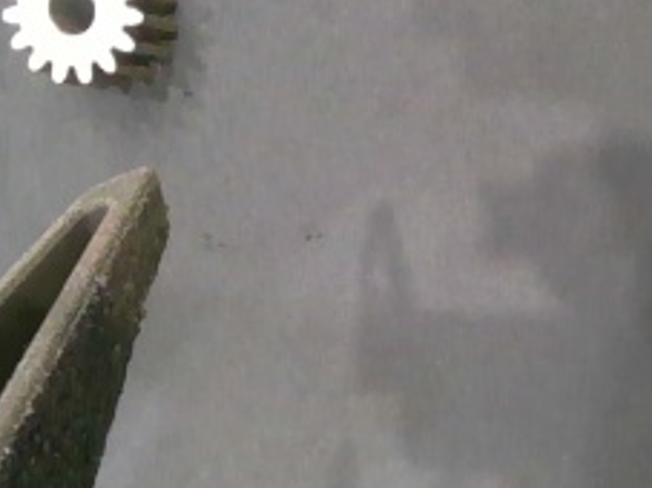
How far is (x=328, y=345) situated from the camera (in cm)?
28.7

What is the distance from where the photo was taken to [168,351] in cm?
30.1

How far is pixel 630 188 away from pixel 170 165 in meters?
0.138

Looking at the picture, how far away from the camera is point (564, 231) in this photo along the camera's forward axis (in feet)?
0.869

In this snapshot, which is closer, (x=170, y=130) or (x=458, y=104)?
(x=458, y=104)

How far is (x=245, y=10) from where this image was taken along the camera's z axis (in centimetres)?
28.3

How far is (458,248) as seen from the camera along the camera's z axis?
273 mm

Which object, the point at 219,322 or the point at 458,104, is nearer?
the point at 458,104

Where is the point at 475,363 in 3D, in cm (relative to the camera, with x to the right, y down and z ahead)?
(4.5, 3.6, 27.6)

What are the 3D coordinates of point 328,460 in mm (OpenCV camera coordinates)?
(2, 67, 291)

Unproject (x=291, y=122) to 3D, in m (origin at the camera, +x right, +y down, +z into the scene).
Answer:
(-0.009, -0.037, 0.282)

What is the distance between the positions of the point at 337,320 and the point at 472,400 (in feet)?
0.155

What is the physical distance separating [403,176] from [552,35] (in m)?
0.059

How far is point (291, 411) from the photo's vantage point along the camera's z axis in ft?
0.959

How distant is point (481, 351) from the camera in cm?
27.5

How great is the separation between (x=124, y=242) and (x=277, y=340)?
180mm

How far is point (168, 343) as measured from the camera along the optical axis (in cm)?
30.0

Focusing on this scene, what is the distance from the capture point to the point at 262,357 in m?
0.293

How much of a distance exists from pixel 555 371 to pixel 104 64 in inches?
6.15

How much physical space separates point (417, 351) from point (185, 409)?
77 mm
